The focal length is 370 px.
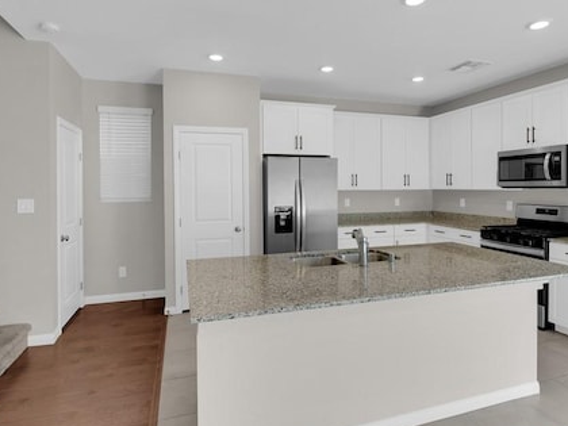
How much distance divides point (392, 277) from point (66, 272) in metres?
3.19

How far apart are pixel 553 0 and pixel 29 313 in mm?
4609

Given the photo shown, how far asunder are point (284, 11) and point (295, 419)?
251 cm

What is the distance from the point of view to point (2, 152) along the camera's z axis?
3.06 metres

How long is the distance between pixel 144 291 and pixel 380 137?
3.62m

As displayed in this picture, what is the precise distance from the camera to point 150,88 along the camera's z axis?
4360 mm

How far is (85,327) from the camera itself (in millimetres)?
3706

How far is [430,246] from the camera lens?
2.90 m

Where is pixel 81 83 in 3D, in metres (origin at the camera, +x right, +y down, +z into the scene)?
(-2.25, -1.46, 4.12)

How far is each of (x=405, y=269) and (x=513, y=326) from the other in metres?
0.84

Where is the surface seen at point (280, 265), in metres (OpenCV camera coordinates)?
(-0.02, 0.32, 2.30)

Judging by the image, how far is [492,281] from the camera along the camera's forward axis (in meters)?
1.86

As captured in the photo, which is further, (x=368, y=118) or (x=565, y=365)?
(x=368, y=118)

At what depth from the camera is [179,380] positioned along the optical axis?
8.85ft

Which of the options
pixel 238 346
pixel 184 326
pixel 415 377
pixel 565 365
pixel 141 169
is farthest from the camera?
pixel 141 169

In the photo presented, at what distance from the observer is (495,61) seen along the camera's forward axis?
11.6 ft

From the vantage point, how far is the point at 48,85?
3119 millimetres

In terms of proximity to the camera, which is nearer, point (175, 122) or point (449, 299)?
point (449, 299)

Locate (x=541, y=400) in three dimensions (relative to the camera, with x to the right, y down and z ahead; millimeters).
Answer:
(1610, 1165, 2348)

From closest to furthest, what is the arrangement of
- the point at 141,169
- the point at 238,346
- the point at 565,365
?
the point at 238,346 → the point at 565,365 → the point at 141,169

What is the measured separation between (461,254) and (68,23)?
10.8 ft

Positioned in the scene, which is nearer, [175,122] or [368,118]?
[175,122]

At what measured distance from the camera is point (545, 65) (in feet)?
12.0
